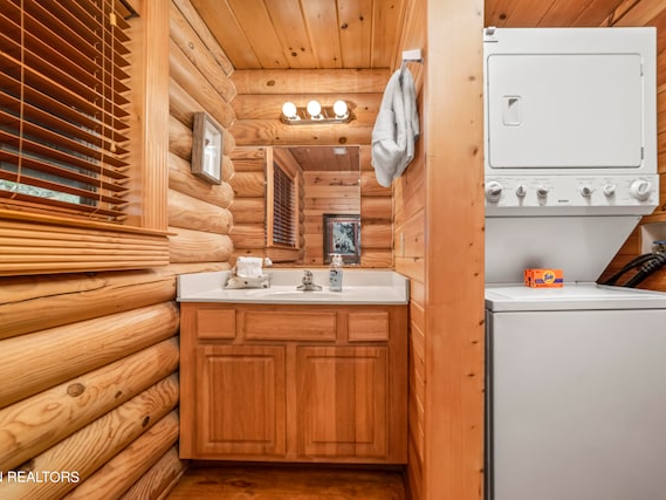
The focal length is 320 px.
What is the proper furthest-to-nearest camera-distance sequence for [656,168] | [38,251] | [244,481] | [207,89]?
[207,89], [244,481], [656,168], [38,251]

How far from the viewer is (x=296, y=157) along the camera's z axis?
7.52 ft

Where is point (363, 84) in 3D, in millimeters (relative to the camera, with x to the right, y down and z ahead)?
(219, -1161, 2256)

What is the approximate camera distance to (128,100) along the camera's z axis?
4.47ft

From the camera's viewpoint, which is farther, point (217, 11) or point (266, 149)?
point (266, 149)

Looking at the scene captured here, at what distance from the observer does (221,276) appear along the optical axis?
2040 mm

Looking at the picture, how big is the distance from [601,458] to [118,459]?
1.76 meters

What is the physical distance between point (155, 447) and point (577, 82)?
2.40 metres

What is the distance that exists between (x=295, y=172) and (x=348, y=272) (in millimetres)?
794

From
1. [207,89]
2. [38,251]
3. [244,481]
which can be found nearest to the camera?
[38,251]

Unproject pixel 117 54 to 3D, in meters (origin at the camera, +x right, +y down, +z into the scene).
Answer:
(-0.84, -0.77, 1.30)

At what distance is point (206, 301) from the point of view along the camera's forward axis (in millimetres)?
1668

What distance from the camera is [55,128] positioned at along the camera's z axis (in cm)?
110

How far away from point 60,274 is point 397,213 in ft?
5.44

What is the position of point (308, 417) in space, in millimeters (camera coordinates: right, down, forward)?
(-119, 837, 1615)

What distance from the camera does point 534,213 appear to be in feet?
4.42

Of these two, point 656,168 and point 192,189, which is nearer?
point 656,168

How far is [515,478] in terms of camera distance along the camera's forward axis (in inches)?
42.4

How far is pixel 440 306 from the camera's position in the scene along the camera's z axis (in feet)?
3.57

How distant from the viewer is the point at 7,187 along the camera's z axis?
1019 millimetres

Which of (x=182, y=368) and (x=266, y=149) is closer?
(x=182, y=368)

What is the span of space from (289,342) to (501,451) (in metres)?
1.00

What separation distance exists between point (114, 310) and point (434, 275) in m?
1.19
